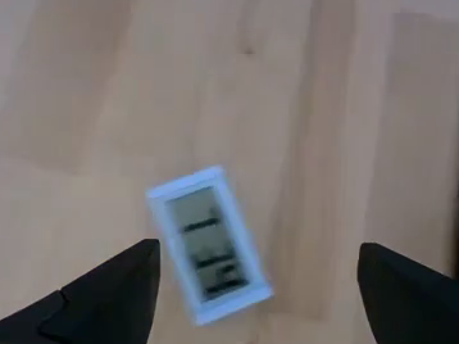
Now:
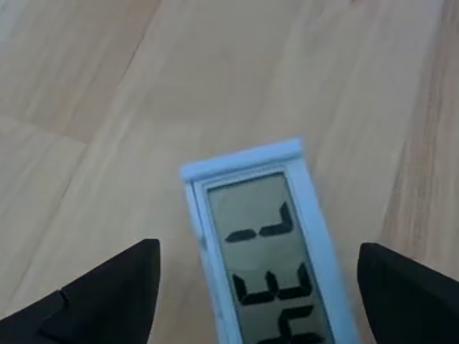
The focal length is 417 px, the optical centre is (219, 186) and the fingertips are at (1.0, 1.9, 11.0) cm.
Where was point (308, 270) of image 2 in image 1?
[231, 243]
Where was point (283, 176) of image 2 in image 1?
[212, 188]
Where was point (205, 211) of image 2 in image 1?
[167, 214]
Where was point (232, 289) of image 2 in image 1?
[191, 260]
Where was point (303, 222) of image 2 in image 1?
[225, 215]
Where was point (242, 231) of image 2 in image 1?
[191, 224]
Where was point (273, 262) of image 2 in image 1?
[211, 241]
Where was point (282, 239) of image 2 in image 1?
[215, 227]
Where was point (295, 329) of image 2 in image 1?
[228, 278]
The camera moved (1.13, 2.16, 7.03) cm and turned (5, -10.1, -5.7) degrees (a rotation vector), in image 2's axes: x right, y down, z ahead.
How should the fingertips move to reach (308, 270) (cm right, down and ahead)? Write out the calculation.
In image 1: (231, 243)
Lens distortion: small
With the camera's turn undone = (231, 243) rotated by (-5, 10.1, 5.7) degrees = (299, 287)
Shift in y = 287 − 270 = 17 px
Pixels from centre = 287 − 186 = 101 px
Depth = (focal length × move down − pixels from centre × move ahead) / shift = (417 × 2.16 − 101 × 7.03) / 17 = (900.72 − 710.03) / 17 = 190.69 / 17 = 11.2 cm
Right of the camera = (x − centre x) × depth / focal length = (308 − 219) × 11.2 / 417 = 2.4 cm
Down from the camera = (y − centre y) × depth / focal length = (270 − 186) × 11.2 / 417 = 2.3 cm
From the fingertips = (right, down, depth) − fingertips = (2.4, 2.3, 11.2) − (1.0, 1.9, 11.0) = (1.4, 0.4, 0.2) cm
Would the fingertips close on that exact spot? yes
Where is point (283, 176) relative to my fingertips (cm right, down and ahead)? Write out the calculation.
In image 1: (212, 188)
Lens distortion: small
With the camera's turn undone = (212, 188) rotated by (-5, 10.1, 5.7) degrees = (284, 228)
Shift in y = 228 − 176 = 52 px
Pixels from centre = 228 − 186 = 42 px
Depth = (focal length × move down − pixels from centre × move ahead) / shift = (417 × 2.16 − 42 × 7.03) / 52 = (900.72 − 295.26) / 52 = 605.46 / 52 = 11.6 cm
Right of the camera = (x − centre x) × depth / focal length = (283 − 219) × 11.6 / 417 = 1.8 cm
Down from the camera = (y − centre y) × depth / focal length = (176 − 186) × 11.6 / 417 = -0.3 cm
From the fingertips = (right, down, depth) − fingertips = (1.8, -0.3, 11.6) − (1.0, 1.9, 11.0) = (0.8, -2.2, 0.6) cm
Would the fingertips close on that exact spot? maybe
